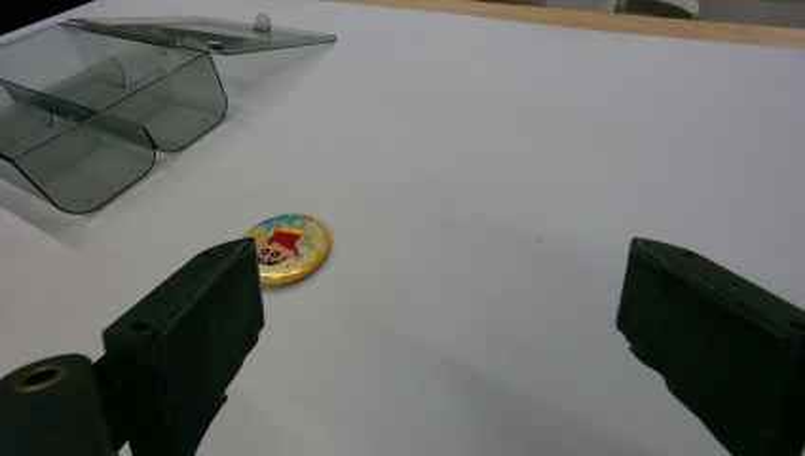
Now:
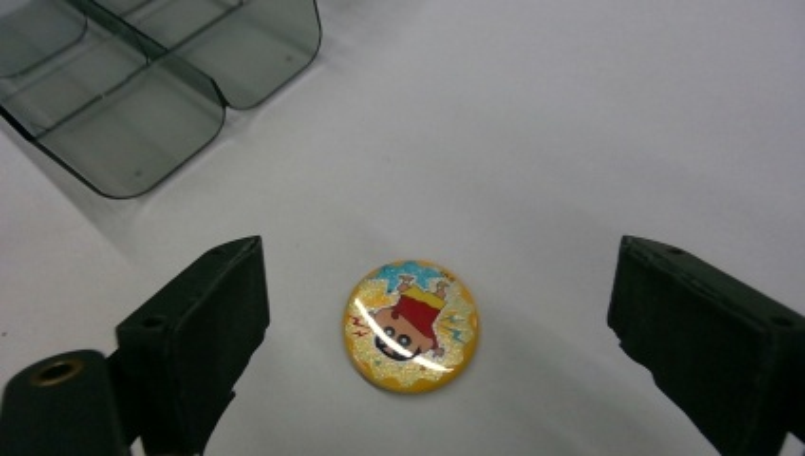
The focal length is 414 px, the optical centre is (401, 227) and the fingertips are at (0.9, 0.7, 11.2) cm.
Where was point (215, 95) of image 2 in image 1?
[147, 140]
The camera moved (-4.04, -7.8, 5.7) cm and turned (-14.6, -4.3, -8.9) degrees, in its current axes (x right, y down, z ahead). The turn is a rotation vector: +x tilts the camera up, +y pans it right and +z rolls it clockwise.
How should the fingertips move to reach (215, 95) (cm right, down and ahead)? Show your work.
Match in image 1: (147, 140)
Lens distortion: small
Corrected for the turn = (147, 140) rotated by (14.6, 4.3, 8.9) degrees = (190, -12)
Parallax in y = -12 - 95 = -107 px
Pixels from centre = -12 - 227 = -239 px
Depth = (focal length * move down - pixels from centre * move ahead) / parallax = (414 * (-7.8) - (-239) * 5.7) / (-107) = (-3229.2 - (-1362.3)) / (-107) = -1866.9 / (-107) = 17.4 cm
Right of the camera = (x - centre x) * depth / focal length = (215 - 401) * 17.4 / 414 = -7.8 cm
Down from the camera = (y - centre y) * depth / focal length = (95 - 227) * 17.4 / 414 = -5.5 cm
Offset = (right, down, depth) - fingertips = (-7.8, -5.5, 17.4) - (0.9, 0.7, 11.2) = (-8.7, -6.2, 6.2) cm
Between the fingers? no
